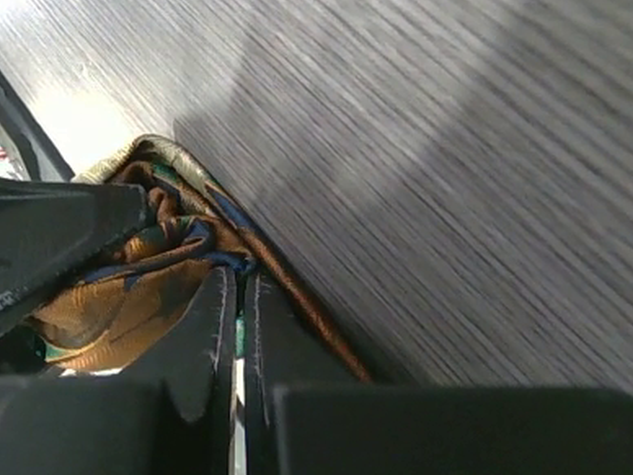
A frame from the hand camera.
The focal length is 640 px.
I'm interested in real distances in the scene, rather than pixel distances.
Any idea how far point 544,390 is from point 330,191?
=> Close to 0.075m.
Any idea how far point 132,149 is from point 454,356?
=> Close to 0.098m.
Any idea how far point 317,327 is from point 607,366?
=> Close to 0.066m.
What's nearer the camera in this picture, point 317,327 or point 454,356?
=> Should be point 454,356.
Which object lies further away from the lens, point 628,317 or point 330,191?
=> Point 330,191, it's more distant.
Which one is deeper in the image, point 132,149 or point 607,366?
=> Point 132,149, it's more distant.
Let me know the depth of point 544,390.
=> Approximately 0.036m.
